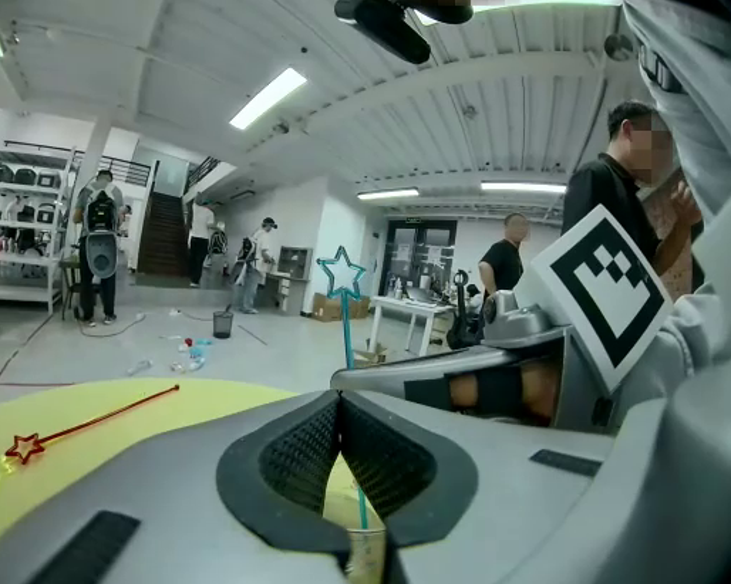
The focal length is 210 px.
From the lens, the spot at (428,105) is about 1.98 meters away.
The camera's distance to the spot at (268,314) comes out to 3.70 meters.
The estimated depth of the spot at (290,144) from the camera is 2.98 meters.
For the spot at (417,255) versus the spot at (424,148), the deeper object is the spot at (417,255).
